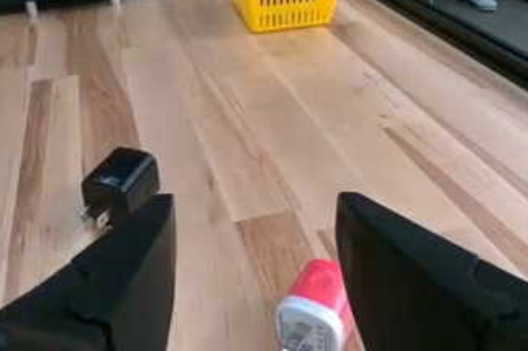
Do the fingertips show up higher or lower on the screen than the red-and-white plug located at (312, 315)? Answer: Higher.
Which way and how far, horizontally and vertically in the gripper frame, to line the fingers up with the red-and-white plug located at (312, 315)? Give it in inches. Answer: 1.2 inches right and 3.8 inches down.
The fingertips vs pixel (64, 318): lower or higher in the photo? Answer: Higher.
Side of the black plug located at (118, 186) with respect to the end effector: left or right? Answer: Left.
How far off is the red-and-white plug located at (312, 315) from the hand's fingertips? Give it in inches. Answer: 5.2 inches.
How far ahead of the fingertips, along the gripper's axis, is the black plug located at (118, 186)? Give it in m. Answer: 0.180 meters.
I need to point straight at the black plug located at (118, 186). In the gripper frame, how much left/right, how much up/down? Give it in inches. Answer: 2.6 inches left and 3.4 inches down.
